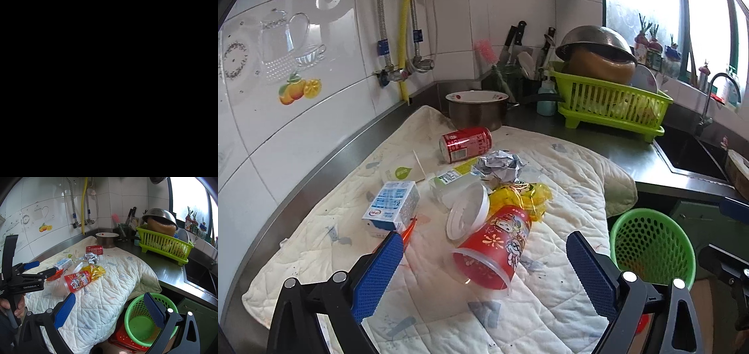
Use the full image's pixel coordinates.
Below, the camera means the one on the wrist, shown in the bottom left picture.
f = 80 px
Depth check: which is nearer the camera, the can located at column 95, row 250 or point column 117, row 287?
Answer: Point column 117, row 287
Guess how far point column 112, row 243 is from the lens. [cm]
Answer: 60.7 cm
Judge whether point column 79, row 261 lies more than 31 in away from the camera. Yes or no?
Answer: No
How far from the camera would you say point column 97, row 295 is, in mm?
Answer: 312 mm
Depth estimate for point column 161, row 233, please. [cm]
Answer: 39.9 cm
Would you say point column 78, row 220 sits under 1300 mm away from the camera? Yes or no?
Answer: Yes
